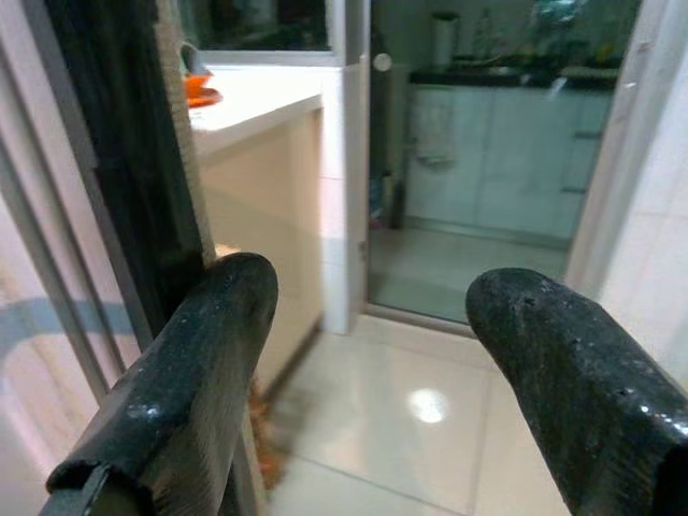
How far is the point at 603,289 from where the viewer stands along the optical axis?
957mm

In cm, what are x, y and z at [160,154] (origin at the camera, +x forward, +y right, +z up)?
(8.3, -3.5, 1.9)

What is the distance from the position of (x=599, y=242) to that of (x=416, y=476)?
2.177 ft

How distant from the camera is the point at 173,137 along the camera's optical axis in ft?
0.277

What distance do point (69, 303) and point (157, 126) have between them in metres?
0.060

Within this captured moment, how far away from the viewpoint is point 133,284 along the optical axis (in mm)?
90

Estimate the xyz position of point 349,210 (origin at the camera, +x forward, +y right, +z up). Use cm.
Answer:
(111.5, 1.4, 11.1)

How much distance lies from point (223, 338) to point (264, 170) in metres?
0.878

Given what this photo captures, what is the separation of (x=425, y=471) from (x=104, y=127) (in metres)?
1.028

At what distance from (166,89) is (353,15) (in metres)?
0.986

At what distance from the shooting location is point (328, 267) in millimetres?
1189

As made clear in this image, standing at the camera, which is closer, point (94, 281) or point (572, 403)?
point (572, 403)

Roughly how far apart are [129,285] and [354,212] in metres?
1.060

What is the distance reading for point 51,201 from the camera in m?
0.093

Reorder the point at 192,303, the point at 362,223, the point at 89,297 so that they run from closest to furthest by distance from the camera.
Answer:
the point at 192,303 < the point at 89,297 < the point at 362,223

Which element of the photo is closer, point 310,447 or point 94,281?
point 94,281

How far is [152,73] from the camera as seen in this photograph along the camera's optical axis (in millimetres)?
77

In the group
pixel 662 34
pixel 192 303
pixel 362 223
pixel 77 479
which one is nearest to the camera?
pixel 77 479

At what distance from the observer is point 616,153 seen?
0.927 metres

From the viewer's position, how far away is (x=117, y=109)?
2.95 inches

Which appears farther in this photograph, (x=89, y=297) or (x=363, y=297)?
(x=363, y=297)

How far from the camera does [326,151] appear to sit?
103.4cm

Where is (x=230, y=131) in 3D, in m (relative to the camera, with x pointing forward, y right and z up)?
(0.752, -0.197, 0.211)
